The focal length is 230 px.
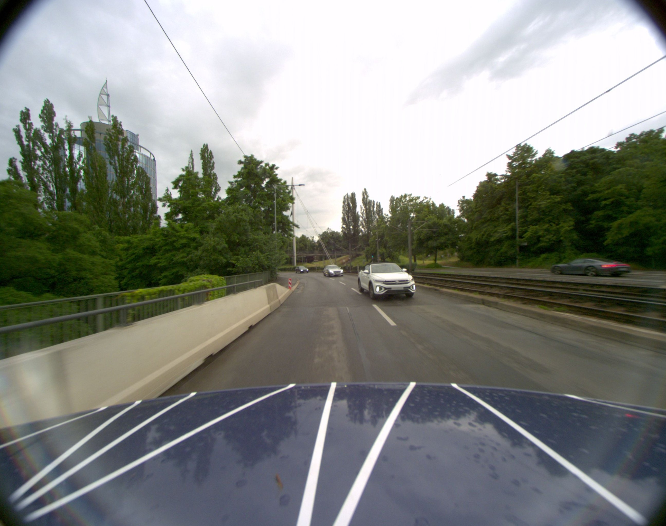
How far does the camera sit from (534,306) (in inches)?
301

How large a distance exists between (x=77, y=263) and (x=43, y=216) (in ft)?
10.0

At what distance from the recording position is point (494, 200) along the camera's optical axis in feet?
106

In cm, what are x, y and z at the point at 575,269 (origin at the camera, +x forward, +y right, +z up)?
(1757, 1809, -29)

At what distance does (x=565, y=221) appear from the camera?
25.6 meters

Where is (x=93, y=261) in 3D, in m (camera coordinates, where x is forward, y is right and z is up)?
(13.22, -13.62, 0.21)

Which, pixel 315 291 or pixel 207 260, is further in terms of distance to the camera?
pixel 207 260

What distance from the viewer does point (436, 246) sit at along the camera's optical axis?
42.3 metres

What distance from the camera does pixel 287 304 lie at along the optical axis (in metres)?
10.3

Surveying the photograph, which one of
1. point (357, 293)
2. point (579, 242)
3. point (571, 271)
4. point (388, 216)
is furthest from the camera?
point (388, 216)

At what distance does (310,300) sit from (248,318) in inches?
209

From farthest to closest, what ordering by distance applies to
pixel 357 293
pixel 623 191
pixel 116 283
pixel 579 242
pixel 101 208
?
1. pixel 101 208
2. pixel 579 242
3. pixel 623 191
4. pixel 116 283
5. pixel 357 293

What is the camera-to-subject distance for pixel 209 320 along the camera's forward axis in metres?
4.29

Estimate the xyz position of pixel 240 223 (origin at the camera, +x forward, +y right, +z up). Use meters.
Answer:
(20.53, -8.25, 3.69)

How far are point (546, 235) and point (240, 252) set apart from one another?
32.7 meters

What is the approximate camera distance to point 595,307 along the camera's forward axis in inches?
282

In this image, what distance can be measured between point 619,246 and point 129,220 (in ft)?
215

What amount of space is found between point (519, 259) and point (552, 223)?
5.20 m

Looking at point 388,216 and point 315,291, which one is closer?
point 315,291

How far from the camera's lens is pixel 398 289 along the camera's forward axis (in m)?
10.3

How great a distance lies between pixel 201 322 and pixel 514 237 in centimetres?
3604

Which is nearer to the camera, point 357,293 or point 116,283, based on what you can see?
point 357,293

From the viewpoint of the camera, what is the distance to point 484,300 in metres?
8.62
